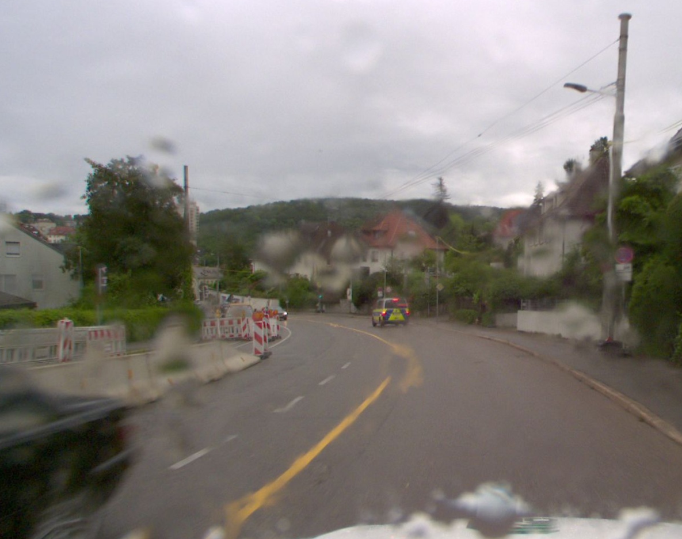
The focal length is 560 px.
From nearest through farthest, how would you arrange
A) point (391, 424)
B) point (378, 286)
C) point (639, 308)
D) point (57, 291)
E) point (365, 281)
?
1. point (391, 424)
2. point (639, 308)
3. point (378, 286)
4. point (57, 291)
5. point (365, 281)

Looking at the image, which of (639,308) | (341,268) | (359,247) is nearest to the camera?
(639,308)

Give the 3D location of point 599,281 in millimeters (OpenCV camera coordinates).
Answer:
(7982, 312, 16049)

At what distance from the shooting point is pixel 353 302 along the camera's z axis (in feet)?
218

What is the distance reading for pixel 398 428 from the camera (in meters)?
7.03

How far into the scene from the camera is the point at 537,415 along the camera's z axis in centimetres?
715

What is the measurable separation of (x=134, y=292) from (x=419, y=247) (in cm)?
4068

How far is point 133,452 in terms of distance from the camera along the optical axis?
452 centimetres

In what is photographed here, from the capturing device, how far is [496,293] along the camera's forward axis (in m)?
31.8

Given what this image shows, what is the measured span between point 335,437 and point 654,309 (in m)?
9.49

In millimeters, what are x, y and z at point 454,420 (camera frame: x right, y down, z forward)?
(1513, 1980, 7281)

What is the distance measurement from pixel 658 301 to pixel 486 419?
24.3ft

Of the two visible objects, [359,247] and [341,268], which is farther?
[341,268]

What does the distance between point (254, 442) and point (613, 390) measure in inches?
210

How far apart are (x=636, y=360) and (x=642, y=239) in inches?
142

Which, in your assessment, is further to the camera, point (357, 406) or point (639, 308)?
point (639, 308)

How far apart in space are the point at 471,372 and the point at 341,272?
71.1 meters

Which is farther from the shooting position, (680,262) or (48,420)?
(680,262)

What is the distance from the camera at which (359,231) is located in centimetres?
8067

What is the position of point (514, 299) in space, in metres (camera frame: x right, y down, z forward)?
(10.27, 1.68, 32.03)

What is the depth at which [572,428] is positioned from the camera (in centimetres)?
617

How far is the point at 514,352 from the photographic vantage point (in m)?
16.5

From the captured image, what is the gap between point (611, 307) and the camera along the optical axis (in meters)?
14.7
